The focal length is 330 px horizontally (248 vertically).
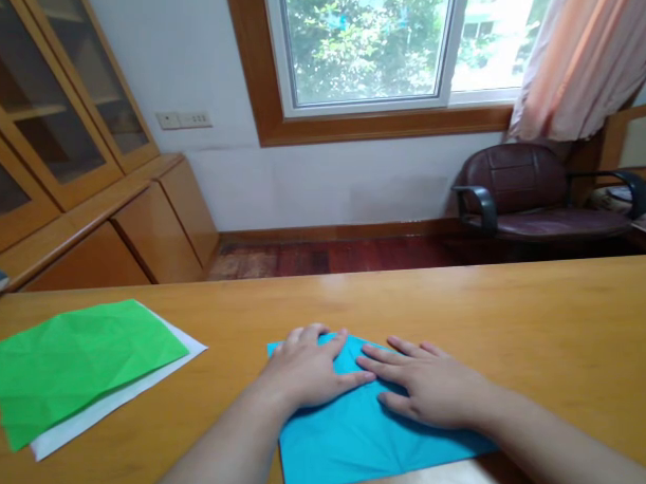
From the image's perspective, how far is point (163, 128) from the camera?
5.203ft

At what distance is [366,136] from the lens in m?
1.658

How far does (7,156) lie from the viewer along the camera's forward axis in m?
0.778

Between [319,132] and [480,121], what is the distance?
0.748 m

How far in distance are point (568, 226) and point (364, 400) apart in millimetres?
1325

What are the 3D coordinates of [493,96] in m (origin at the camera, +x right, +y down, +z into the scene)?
(0.780, -0.889, 1.610)

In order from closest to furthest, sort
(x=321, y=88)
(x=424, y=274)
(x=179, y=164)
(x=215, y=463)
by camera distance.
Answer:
(x=215, y=463) → (x=424, y=274) → (x=179, y=164) → (x=321, y=88)

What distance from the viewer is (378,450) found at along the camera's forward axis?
305mm

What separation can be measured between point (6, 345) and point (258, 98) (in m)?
1.475

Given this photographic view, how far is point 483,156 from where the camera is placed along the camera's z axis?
5.406 feet

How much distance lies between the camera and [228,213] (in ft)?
6.521

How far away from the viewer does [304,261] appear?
1.832m

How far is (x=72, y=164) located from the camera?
174.4cm

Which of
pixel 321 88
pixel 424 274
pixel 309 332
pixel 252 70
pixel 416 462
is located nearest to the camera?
pixel 416 462

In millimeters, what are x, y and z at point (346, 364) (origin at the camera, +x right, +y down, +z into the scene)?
(30, 206, 407)

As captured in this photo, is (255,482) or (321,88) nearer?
(255,482)

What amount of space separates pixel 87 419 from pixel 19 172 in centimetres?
82.5

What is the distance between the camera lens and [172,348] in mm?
433

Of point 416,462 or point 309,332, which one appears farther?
point 309,332

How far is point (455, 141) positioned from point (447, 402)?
1.676 meters

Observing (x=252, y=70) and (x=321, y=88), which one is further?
(x=321, y=88)

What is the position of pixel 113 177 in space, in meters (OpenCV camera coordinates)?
(-0.774, -0.317, 1.223)

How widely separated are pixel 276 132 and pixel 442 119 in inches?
30.32
